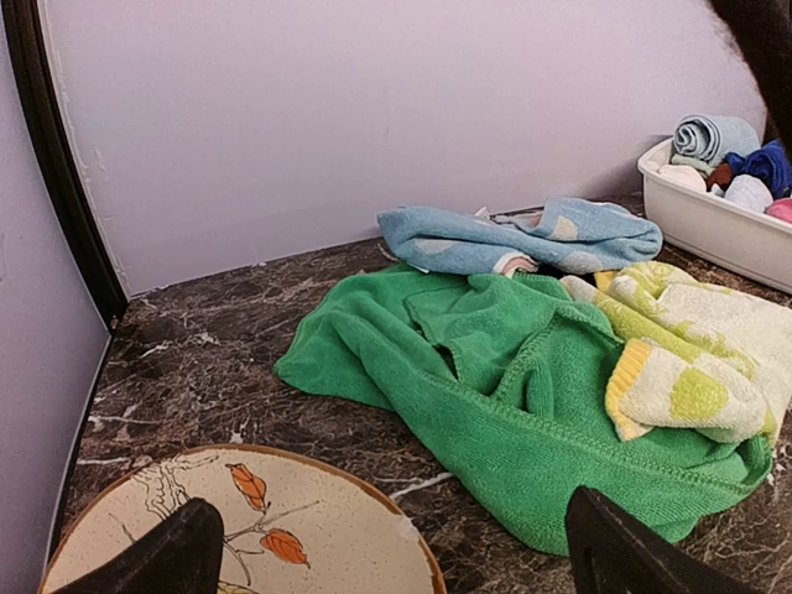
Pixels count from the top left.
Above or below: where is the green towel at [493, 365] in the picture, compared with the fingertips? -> above
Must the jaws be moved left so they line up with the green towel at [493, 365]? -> no
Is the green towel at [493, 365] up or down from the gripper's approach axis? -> down
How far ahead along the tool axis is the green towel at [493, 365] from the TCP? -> 13.1 cm
